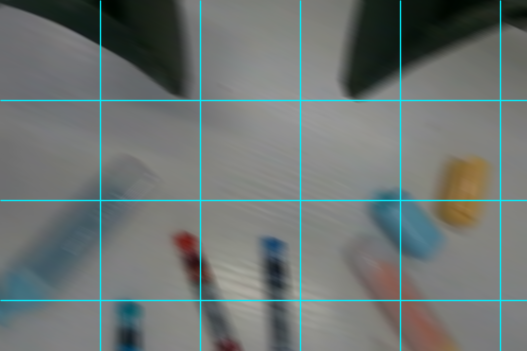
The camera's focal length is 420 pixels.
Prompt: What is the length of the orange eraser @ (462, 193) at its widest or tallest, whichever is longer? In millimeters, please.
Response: 47

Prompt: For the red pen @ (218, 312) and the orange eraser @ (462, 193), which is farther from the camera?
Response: orange eraser

